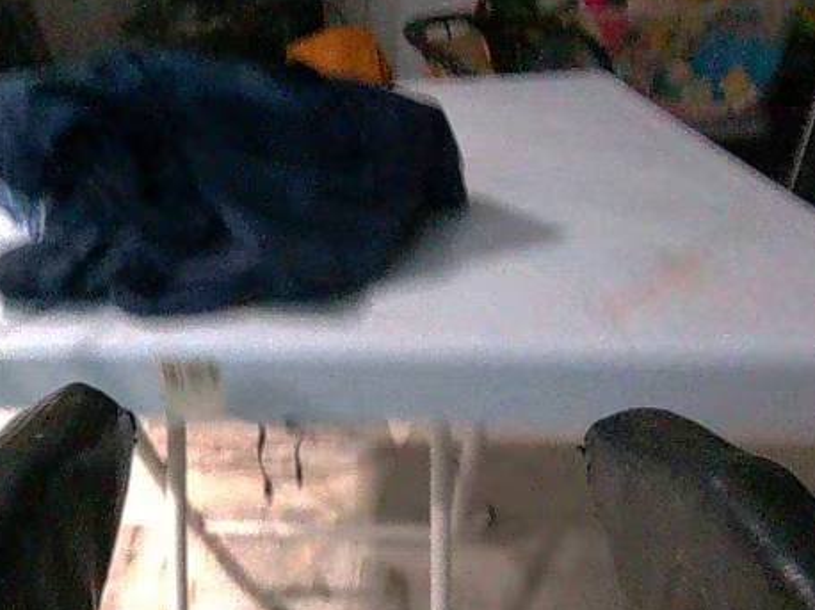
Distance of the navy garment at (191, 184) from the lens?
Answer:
Approx. 389mm
